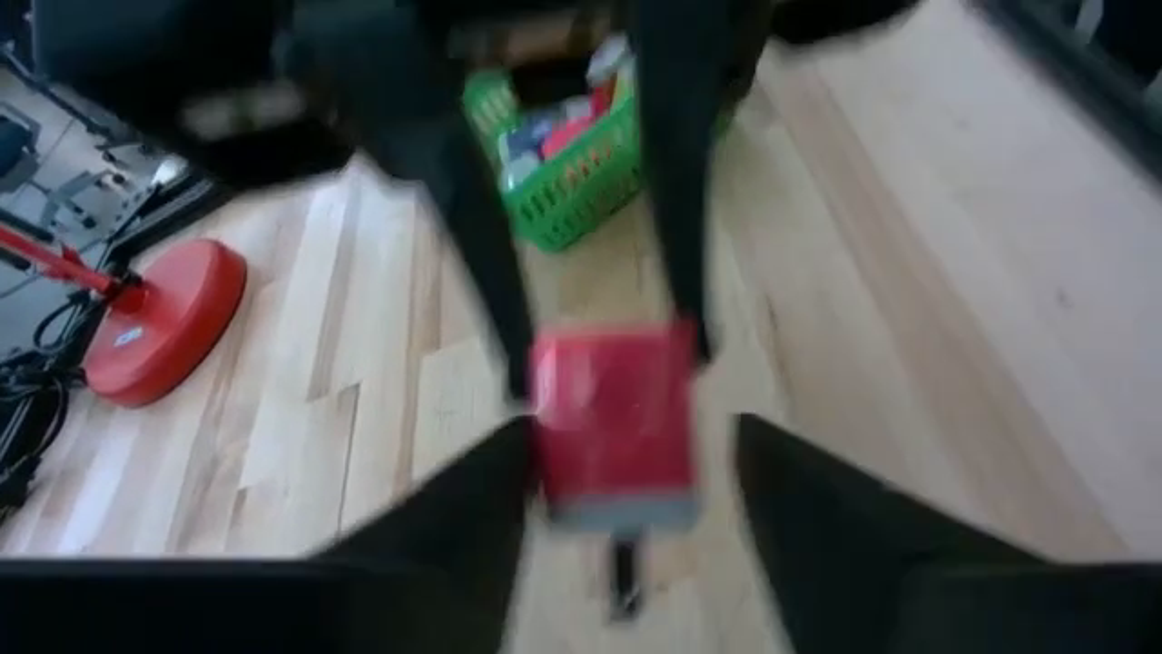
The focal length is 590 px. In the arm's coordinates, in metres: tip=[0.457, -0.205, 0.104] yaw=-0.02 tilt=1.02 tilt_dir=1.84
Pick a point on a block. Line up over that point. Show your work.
Block: at (616, 422)
Where the gripper would land: (640, 434)
Error right in the picture ≈ 0.002 m
Error up in the picture ≈ -0.005 m, after correcting for the viewing angle (in raw pixels, the point is above the landing spot)
Picture right, in the arm's axes = (cos(yaw), sin(yaw)) = (cos(-0.02), sin(-0.02)) = (1.000, -0.020)
Picture up, in the arm's axes = (-sin(yaw), cos(yaw)) = (0.020, 1.000)
Move = error right · picture right + error up · picture up = 0.002 · (1.000, -0.020) + (-0.005) · (0.020, 1.000) = (0.002, -0.005) m
New position = tip + move = (0.457, -0.205) + (0.002, -0.005) = (0.459, -0.210) m
Distance to move = √(0.002² + (-0.005)²) = 0.005 m
Lined up before moving (within 0.02 m)? 0.005 < 0.02, so yes
